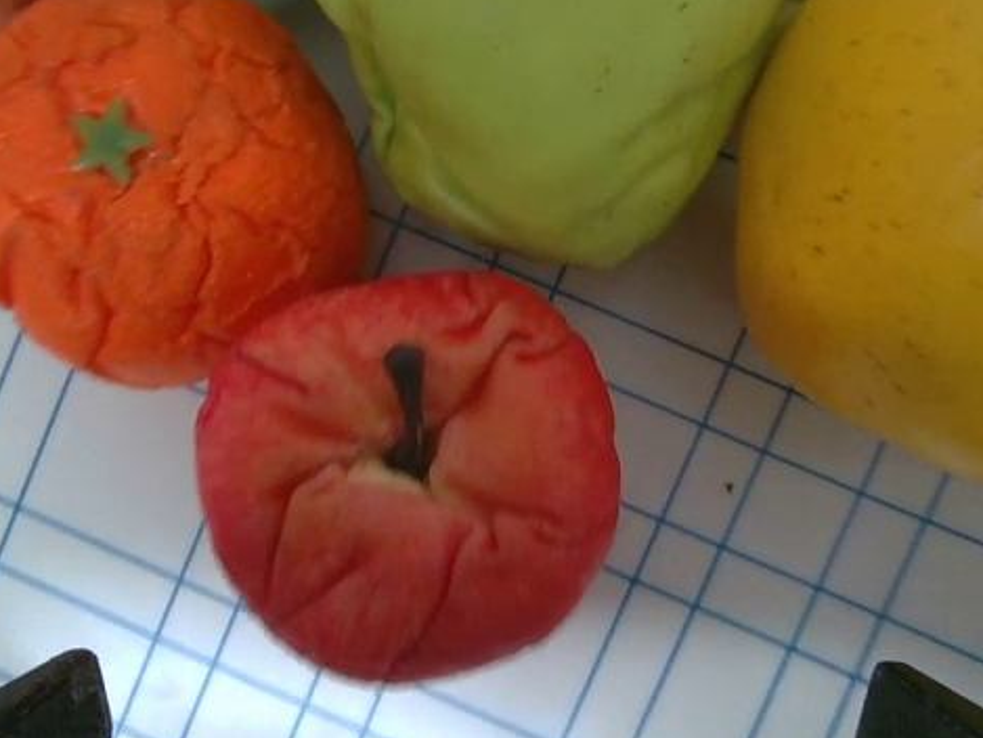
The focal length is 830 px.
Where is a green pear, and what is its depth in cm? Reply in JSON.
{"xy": [558, 72], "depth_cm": 9.0}
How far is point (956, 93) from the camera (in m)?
0.083
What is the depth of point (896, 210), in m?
0.088
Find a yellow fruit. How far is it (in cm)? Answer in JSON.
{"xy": [946, 177], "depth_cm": 8.4}
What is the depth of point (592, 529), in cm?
10.0
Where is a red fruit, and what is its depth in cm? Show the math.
Location: (405, 548)
Endpoints: (208, 518), (613, 437)
Span in the image = √((613 − 208)² + (518 − 437)²) = 413 px
Physical span ≈ 5.2 cm
Depth = focal length × physical span / span in the image = 830 × 5.2 / 413 = 10.5 cm
